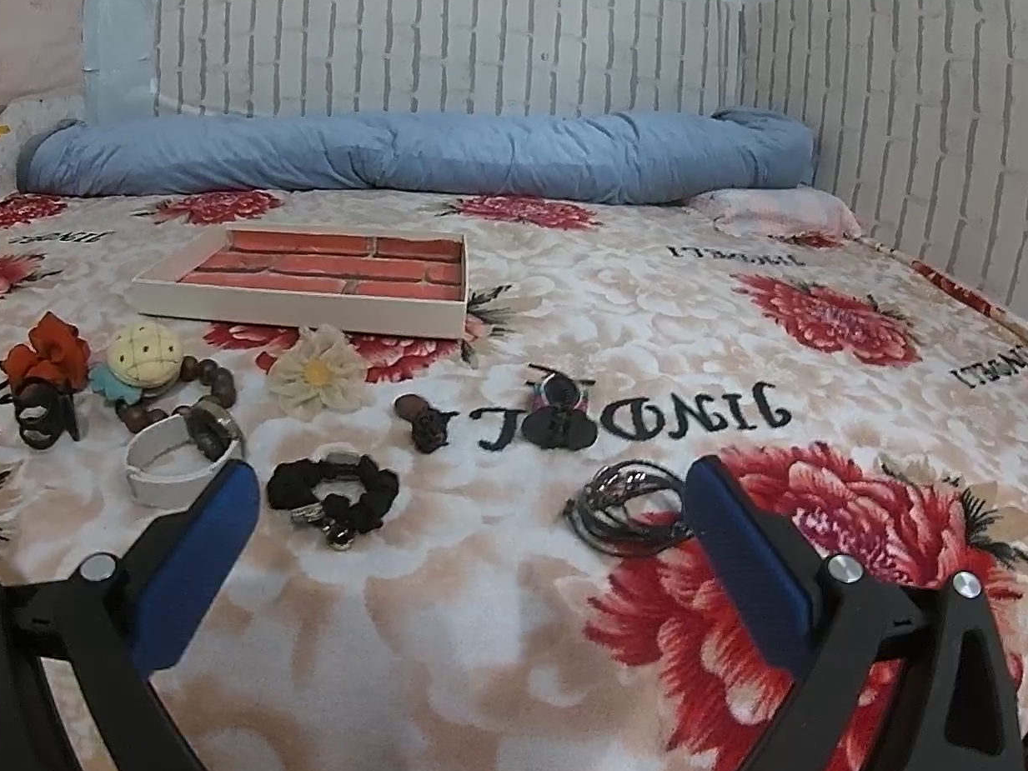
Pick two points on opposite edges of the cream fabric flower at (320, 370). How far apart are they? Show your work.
Physical size ≈ 7.1 cm
Edges: (267, 377), (366, 364)
Size in pixels = √((366 − 267)² + (377 − 364)²) = 100 px
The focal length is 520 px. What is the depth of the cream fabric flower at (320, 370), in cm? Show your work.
Distance from the camera = focal length × physical size ÷ size in pixels = 520 × 7.1 ÷ 100 = 36.9 cm
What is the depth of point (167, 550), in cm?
6.9
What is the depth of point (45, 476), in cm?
22.2
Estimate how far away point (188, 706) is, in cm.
12.3
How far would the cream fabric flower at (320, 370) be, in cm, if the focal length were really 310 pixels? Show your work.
Distance from the camera = focal length × physical size ÷ size in pixels = 310 × 7.1 ÷ 100 = 22.0 cm
